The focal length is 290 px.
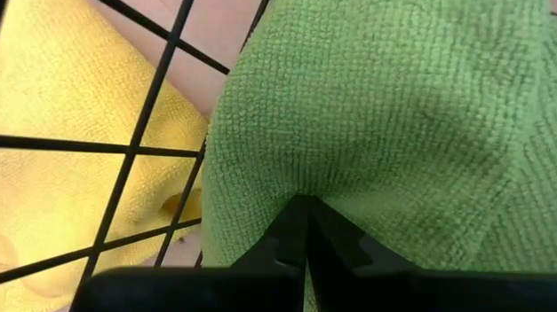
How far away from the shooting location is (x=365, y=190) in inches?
3.87

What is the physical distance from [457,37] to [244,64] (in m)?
0.063

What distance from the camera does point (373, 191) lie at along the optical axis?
0.098 metres

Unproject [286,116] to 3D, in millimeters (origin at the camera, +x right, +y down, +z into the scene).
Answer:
(3, -13, 92)

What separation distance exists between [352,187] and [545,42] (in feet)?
0.220

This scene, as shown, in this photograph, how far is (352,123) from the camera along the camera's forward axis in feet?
0.296

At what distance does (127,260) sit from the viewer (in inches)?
5.79

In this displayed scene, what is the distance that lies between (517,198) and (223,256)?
0.097 meters

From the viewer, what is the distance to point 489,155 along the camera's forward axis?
0.083 metres

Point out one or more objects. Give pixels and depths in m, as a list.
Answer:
- green microfiber towel (377, 120): 0.089 m

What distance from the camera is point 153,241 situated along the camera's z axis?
0.487ft

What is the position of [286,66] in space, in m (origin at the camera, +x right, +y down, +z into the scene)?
(0.002, -0.028, 0.090)

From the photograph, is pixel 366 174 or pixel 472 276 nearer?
pixel 472 276

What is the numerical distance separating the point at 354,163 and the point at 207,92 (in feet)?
0.286

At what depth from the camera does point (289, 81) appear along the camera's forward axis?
0.090m

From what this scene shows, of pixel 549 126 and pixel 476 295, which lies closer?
pixel 476 295

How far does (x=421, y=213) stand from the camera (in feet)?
0.298

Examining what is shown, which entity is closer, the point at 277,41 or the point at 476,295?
the point at 476,295
